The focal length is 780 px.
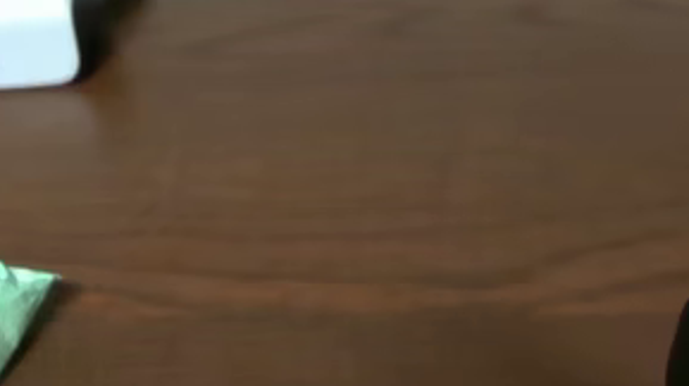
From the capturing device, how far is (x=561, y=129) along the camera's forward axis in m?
0.402

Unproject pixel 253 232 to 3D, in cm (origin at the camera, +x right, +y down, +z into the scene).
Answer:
(-4.3, 1.8, 36.0)

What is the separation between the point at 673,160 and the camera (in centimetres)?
37.7

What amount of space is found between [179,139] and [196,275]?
0.109 metres

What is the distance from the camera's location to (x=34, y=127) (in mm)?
445

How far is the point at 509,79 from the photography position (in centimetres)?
44.5

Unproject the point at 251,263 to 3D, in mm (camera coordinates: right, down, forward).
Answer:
(-42, 30, 344)

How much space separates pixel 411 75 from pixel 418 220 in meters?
0.127

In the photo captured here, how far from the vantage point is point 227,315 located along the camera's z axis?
0.321 meters

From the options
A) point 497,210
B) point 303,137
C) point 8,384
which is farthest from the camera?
point 303,137

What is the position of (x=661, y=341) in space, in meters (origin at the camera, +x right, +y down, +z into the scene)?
(0.113, 0.052, 0.298)

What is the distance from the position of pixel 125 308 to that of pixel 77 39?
8.26 inches

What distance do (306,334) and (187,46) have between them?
270 mm

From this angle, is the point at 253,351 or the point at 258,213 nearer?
the point at 253,351

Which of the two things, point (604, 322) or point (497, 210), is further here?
point (497, 210)

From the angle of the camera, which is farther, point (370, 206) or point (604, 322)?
point (370, 206)

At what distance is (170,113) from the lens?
447 mm

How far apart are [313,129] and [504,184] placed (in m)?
0.107

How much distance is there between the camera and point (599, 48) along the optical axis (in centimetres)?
46.3

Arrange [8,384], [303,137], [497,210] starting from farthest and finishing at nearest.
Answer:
[303,137] → [497,210] → [8,384]

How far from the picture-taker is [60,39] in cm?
45.4

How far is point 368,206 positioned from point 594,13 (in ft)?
0.756

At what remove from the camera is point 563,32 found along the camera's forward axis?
48.2 cm
